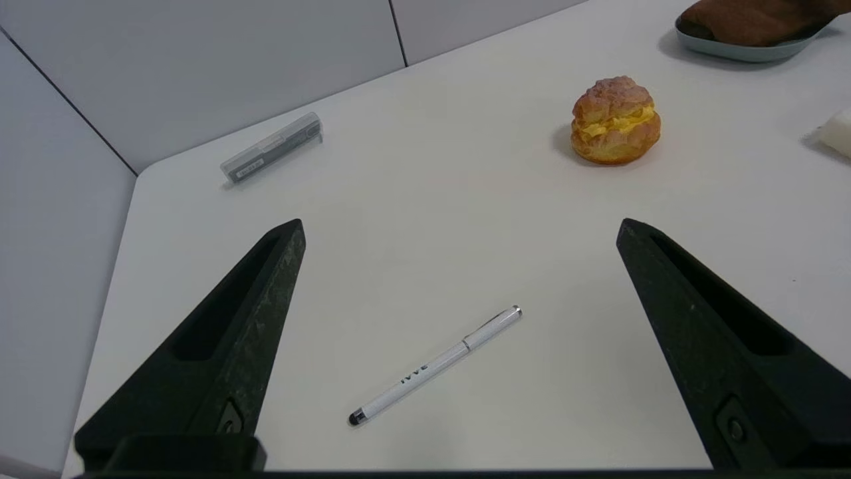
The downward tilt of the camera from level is 46 deg.
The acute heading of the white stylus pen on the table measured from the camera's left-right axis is 30 deg.
